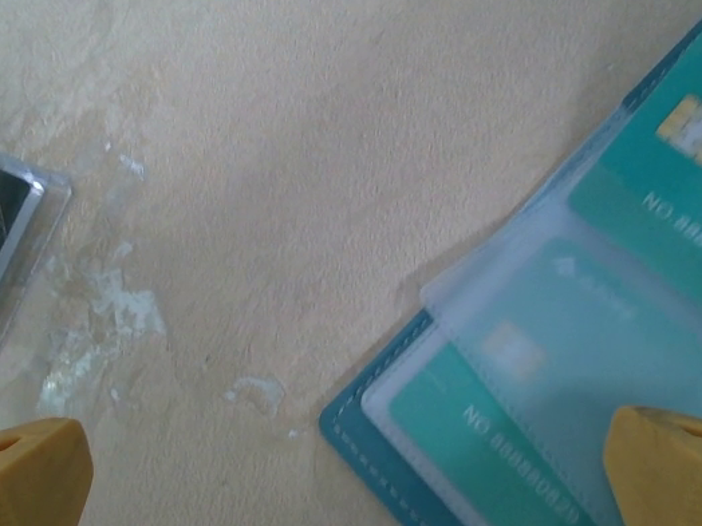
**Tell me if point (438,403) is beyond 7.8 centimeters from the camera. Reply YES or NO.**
YES

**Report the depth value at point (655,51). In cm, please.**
I'd estimate 12.5 centimeters.

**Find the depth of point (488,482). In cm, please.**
It's about 10.4 centimeters away.

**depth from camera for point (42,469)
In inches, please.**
Maybe 3.2 inches.

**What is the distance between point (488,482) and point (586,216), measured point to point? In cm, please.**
About 5.9 centimeters.

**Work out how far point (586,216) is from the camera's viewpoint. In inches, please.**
Roughly 4.4 inches from the viewpoint.

